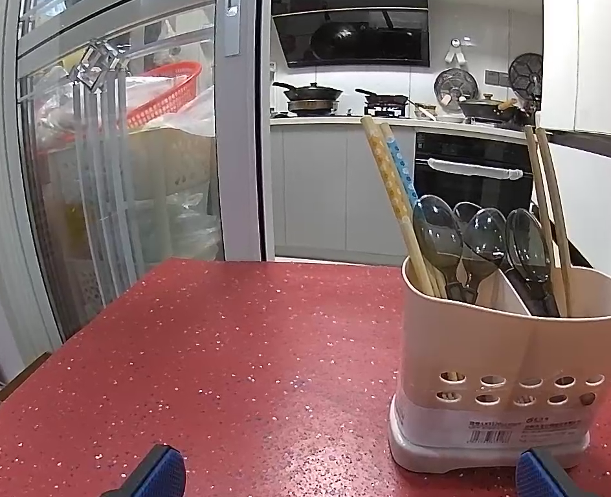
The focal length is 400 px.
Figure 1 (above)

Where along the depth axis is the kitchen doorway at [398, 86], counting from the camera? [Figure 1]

Around 226.8 cm.

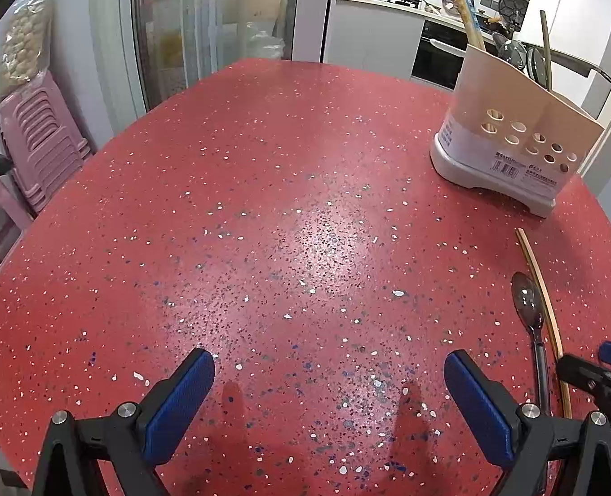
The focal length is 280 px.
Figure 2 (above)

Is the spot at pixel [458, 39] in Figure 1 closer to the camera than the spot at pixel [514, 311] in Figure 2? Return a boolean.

False

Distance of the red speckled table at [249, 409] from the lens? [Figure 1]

Around 30.9 cm.

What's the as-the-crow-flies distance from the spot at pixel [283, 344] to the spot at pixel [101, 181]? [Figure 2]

Around 17.4 cm.

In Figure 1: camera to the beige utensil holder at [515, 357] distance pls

Around 19.3 cm.

